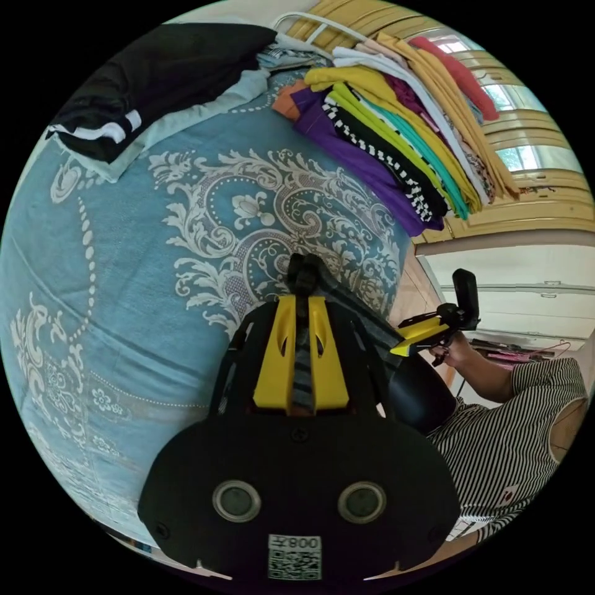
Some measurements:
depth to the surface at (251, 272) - 230 mm
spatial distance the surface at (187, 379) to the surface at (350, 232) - 362 mm
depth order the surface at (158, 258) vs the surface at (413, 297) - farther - the surface at (413, 297)
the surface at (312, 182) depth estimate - 264 mm
